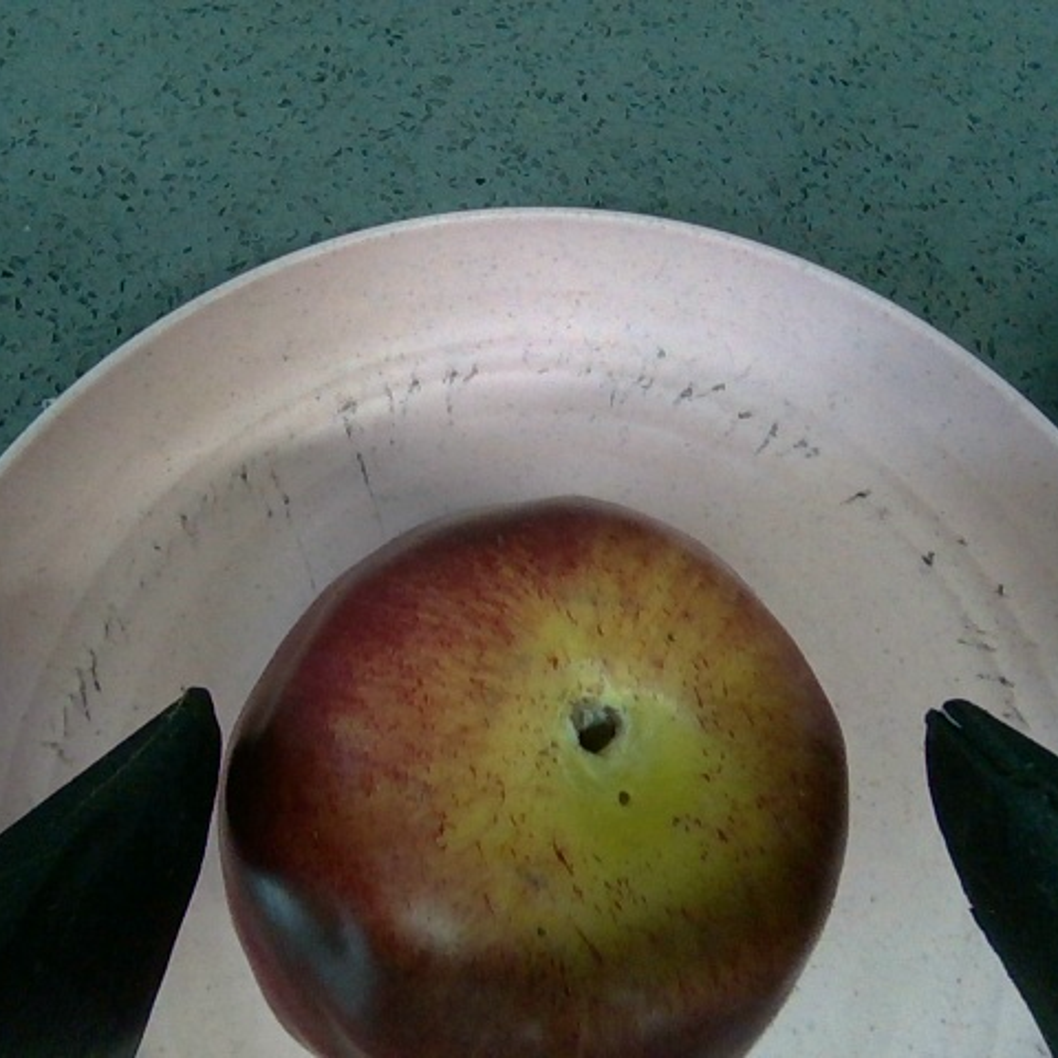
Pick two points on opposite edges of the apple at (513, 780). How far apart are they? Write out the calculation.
Real size ≈ 6.8 cm
Edge pixels: (228, 780), (847, 780)
Size in pixels = 847 − 228 = 619 px
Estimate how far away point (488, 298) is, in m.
0.170
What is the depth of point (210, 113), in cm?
19.9
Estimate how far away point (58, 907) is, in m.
0.070
